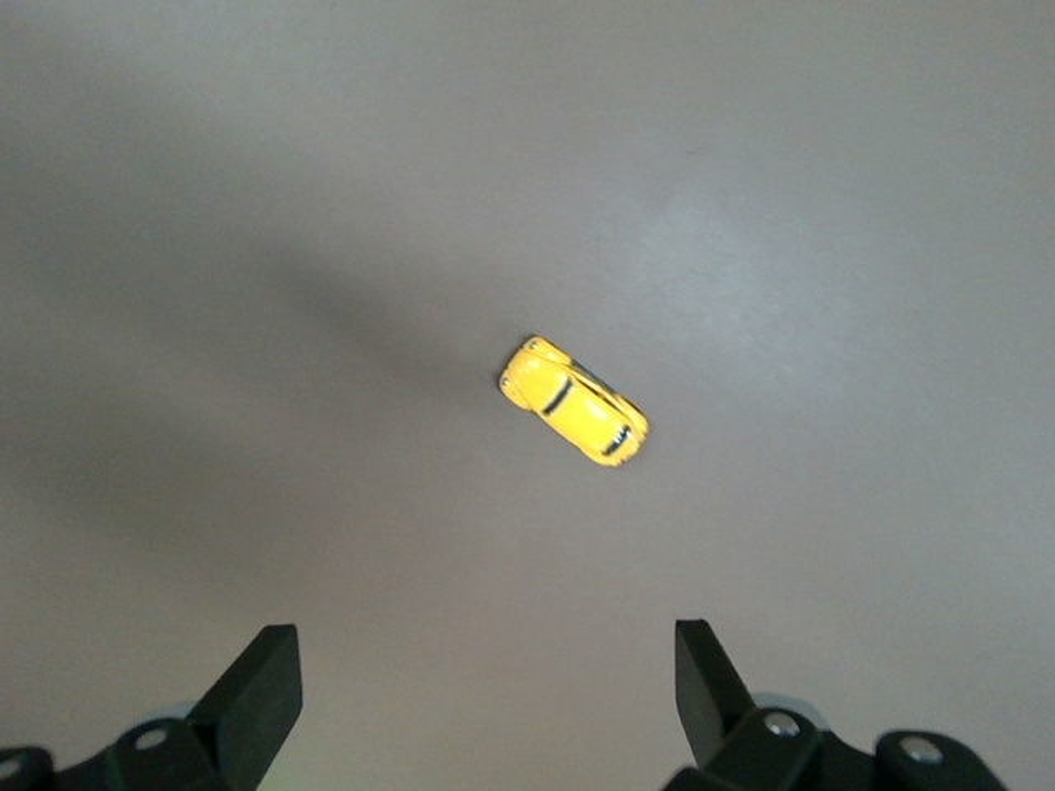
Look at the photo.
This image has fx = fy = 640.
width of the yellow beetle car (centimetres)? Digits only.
4.3

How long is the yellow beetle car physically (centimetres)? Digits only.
10.3

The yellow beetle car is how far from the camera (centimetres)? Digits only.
40.9

